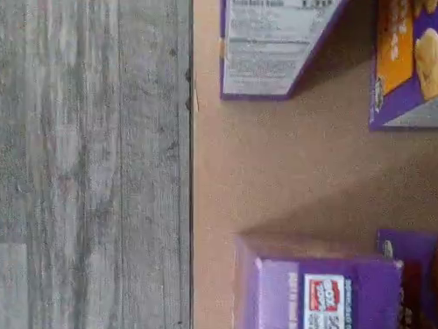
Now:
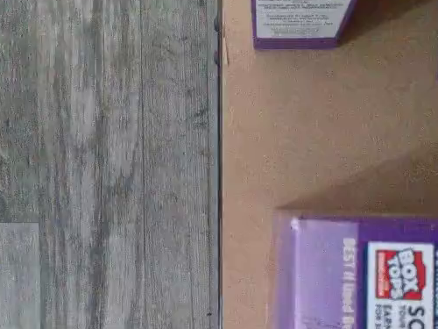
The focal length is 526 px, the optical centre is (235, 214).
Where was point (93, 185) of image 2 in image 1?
[76, 209]
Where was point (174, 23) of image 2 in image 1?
[149, 68]
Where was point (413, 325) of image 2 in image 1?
[332, 328]
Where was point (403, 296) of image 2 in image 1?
[326, 309]
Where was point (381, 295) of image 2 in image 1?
[312, 308]
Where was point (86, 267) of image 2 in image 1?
[69, 282]
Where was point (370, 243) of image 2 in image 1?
[305, 275]
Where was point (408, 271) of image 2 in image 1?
[329, 293]
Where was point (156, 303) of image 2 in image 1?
[132, 313]
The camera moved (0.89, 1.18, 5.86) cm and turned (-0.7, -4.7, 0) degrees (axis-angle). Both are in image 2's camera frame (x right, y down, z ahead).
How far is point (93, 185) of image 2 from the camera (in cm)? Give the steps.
In image 1: (76, 209)
Lens distortion: small
Corrected for the turn = (76, 209) rotated by (0.7, 4.7, 0) degrees = (122, 203)
Parallax in x = 122 - 93 = 29 px
Pixels from centre = 122 - 235 = -113 px
Depth = (focal length * move right - pixels from centre * move ahead) / parallax = (526 * 0.89 - (-113) * 5.86) / 29 = (468.14 - (-662.18)) / 29 = 1130.32 / 29 = 39.0 cm
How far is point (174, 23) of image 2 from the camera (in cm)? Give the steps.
In image 1: (149, 68)
Lens distortion: small
Corrected for the turn = (149, 68) rotated by (0.7, 4.7, 0) degrees = (193, 63)
Parallax in y = 63 - 23 = 40 px
Pixels from centre = 63 - 214 = -151 px
Depth = (focal length * move down - pixels from centre * move ahead) / parallax = (526 * 1.18 - (-151) * 5.86) / 40 = (620.68 - (-884.86)) / 40 = 1505.54 / 40 = 37.6 cm
